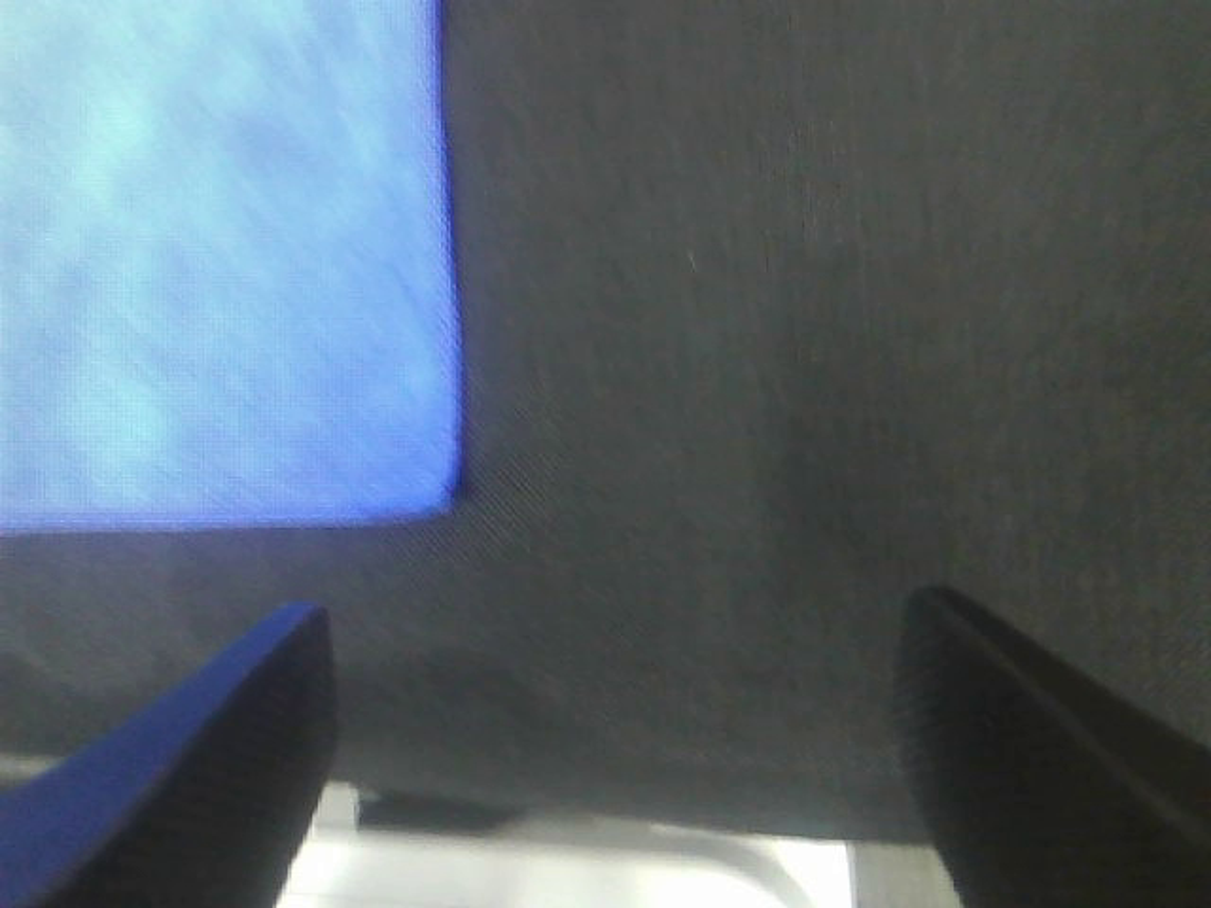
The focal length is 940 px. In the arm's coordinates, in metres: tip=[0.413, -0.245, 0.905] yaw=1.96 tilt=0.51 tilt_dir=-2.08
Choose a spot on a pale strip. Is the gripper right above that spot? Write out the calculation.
Pale strip: at (570, 873)
Going straight down, the gripper lands at: (768, 553)
Offset right in the image ≈ -0.061 m
Offset up in the image ≈ -0.098 m
Image right, in the arm's axes = (cos(yaw), sin(yaw)) = (cos(1.96), sin(1.96)) = (-0.379, 0.925)
Image up, in the arm's axes = (-sin(yaw), cos(yaw)) = (-0.925, -0.379)
Move = offset right × image right + offset up × image up = -0.061 × (-0.379, 0.925) + (-0.098) × (-0.925, -0.379) = (0.114, -0.019) m
Goal = tip + move = (0.413, -0.245) + (0.114, -0.019) = (0.527, -0.264) m
Length of the move = √(0.114² + (-0.019)²) = 0.116 m
Lined up (within 0.02 m)? 0.116 ≥ 0.02, so no
